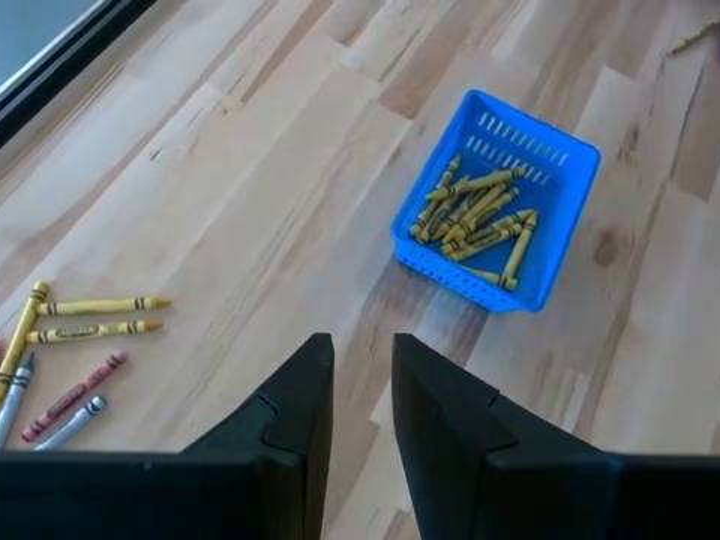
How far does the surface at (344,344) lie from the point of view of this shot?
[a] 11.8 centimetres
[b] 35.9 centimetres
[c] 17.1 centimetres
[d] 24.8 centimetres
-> [b]
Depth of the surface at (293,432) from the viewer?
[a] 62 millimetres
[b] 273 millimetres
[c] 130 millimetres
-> [a]
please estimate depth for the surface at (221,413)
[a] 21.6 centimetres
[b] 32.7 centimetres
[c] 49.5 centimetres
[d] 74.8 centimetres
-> [b]
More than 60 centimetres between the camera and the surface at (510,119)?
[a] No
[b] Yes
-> [a]
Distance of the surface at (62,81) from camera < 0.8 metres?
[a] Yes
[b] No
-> [a]
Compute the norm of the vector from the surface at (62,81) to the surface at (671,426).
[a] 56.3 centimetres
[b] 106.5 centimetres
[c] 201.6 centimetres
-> [a]
